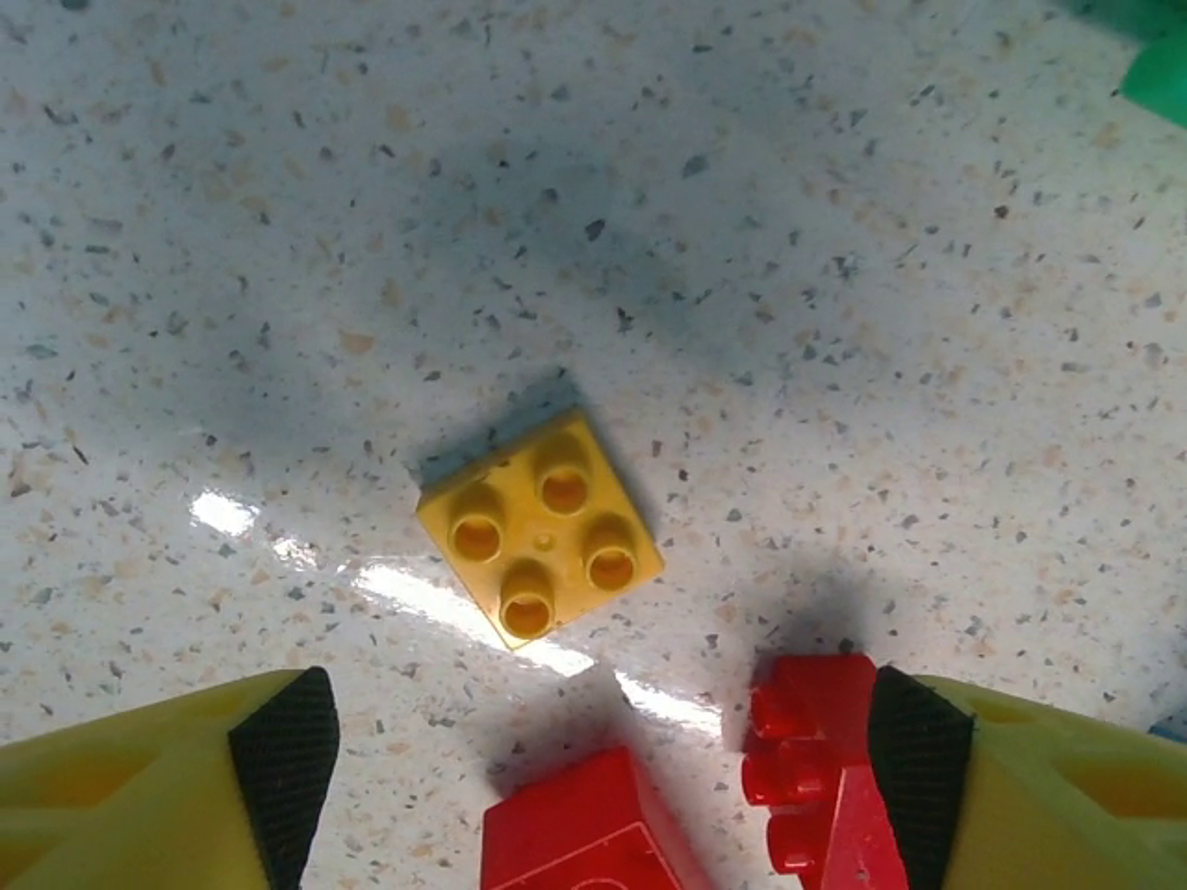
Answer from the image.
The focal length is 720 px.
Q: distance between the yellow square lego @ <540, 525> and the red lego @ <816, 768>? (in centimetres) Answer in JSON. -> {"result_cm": 6}
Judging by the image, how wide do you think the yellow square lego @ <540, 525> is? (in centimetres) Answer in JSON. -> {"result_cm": 3}
